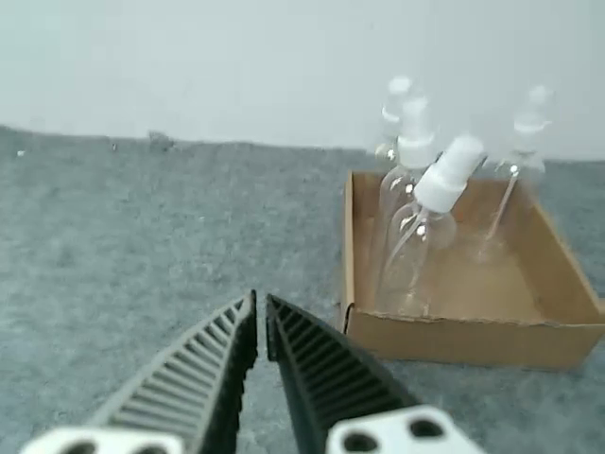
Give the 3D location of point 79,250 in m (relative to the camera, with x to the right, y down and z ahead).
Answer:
(-0.205, 0.019, 0.396)

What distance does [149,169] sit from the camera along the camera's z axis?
49.7cm

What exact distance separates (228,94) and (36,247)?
26.0 cm

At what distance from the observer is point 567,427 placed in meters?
0.26

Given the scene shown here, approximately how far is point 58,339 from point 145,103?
1.015ft

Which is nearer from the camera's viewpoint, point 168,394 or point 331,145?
point 168,394

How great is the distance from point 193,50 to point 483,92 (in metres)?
0.32

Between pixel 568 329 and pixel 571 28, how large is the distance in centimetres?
31.9

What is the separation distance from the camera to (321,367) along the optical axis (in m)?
0.10

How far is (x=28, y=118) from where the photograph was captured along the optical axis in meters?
0.55

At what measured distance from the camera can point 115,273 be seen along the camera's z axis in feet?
1.22

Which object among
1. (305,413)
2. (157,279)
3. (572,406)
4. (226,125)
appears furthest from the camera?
(226,125)

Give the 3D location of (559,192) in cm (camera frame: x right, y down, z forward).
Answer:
(26.3, -3.8, 43.6)

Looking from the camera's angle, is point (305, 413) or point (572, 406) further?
point (572, 406)

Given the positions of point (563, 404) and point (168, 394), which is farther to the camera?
point (563, 404)

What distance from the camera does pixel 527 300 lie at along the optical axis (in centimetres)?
33.9

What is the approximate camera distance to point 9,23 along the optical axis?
473 millimetres

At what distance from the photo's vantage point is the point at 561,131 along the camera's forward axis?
490mm

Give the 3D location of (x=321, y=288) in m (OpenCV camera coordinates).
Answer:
(0.017, 0.049, 0.354)

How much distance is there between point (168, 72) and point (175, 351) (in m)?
0.46

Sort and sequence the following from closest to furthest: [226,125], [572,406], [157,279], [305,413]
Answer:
1. [305,413]
2. [572,406]
3. [157,279]
4. [226,125]

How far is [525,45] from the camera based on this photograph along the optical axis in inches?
17.09

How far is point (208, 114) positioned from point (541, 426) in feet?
1.48
